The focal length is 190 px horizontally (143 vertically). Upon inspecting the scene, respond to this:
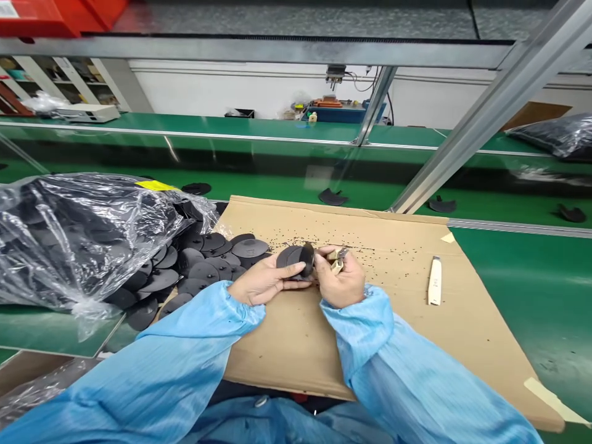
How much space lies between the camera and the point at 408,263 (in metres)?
0.423

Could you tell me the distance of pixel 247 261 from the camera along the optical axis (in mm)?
388

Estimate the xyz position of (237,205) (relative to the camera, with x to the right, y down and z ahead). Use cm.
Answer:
(-15.3, -5.6, 49.0)

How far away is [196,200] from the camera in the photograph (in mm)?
429

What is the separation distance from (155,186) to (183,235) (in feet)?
0.531

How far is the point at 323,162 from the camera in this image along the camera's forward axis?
154.7 centimetres

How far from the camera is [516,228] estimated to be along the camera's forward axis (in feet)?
1.571

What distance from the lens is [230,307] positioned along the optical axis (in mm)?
242

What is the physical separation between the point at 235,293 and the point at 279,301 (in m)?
0.098

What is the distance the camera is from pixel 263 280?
281 mm

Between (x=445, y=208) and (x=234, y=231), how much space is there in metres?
0.590

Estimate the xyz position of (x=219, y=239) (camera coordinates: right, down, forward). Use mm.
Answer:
(-164, 49, 400)

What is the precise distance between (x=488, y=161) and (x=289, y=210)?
2.602 meters

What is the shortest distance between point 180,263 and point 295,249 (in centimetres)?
22.2

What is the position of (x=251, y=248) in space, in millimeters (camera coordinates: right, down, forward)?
(-94, 74, 400)

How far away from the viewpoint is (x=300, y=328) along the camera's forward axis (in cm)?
30.4

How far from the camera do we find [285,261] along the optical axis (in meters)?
0.335
